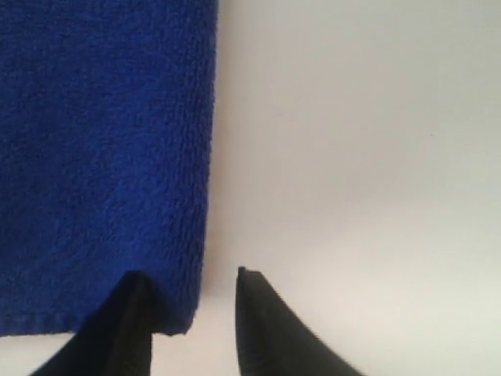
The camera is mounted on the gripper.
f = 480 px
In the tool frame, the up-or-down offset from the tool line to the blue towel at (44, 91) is 5.1 cm up.
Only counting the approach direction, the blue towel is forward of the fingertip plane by 1.4 cm.
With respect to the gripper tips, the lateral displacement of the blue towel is 3.6 cm to the left.
